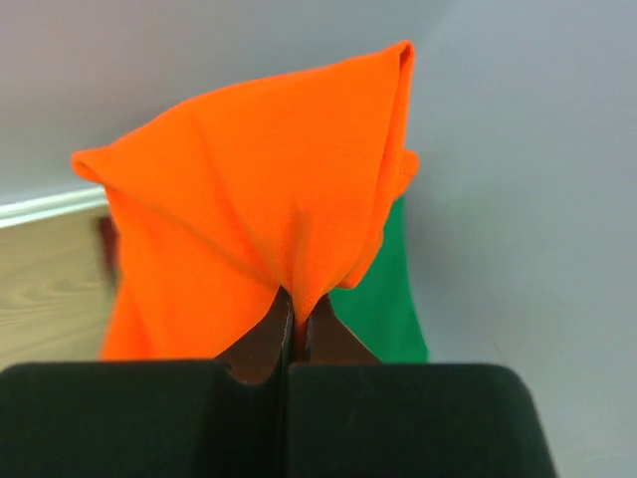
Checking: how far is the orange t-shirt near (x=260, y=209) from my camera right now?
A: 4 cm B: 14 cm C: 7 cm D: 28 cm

B

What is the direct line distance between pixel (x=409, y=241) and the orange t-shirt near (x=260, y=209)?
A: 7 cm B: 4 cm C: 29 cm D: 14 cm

C

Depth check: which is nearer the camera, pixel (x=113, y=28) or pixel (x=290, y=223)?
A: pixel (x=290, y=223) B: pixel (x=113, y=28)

A

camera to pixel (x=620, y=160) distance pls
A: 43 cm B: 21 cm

B

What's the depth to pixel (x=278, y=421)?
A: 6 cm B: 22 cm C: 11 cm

A

